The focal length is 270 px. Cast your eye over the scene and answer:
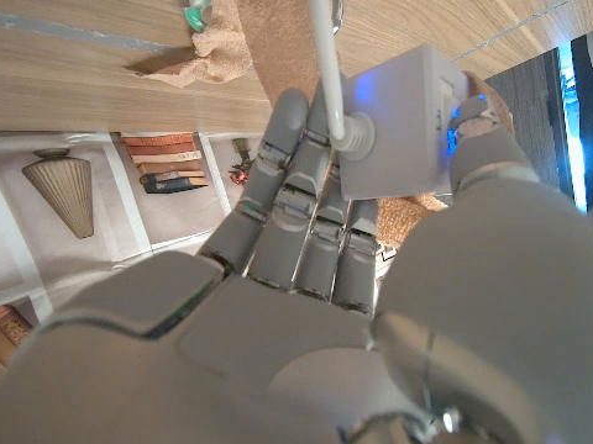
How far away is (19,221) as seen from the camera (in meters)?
0.473

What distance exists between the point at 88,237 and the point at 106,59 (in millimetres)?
292

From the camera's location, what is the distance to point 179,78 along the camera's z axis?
0.394m

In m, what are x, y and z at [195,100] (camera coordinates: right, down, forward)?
(-0.158, -0.182, 0.481)

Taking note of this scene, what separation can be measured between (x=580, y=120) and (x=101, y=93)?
1.928m

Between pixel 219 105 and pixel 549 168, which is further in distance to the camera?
pixel 549 168

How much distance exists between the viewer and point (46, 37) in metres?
0.300

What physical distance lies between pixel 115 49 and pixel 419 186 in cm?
36.7

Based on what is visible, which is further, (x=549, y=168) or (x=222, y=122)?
(x=549, y=168)

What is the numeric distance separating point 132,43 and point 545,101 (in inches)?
75.73

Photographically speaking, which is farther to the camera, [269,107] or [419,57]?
[269,107]

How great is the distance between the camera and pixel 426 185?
97 mm

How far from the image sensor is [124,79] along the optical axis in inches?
15.25

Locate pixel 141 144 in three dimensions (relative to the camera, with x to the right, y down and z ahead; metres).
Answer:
(-0.284, -0.132, 0.566)

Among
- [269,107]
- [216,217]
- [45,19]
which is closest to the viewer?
[45,19]

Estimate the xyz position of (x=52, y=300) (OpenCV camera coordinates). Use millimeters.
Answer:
(-369, 113, 477)

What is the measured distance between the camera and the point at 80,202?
509 millimetres

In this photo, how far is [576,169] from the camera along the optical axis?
1.332 m

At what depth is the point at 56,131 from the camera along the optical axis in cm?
49.6

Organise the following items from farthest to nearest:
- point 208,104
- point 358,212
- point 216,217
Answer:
point 216,217
point 208,104
point 358,212

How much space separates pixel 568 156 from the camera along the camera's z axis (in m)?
1.341

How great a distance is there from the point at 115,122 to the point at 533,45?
2.530 feet

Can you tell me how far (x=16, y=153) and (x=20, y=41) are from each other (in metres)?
0.236
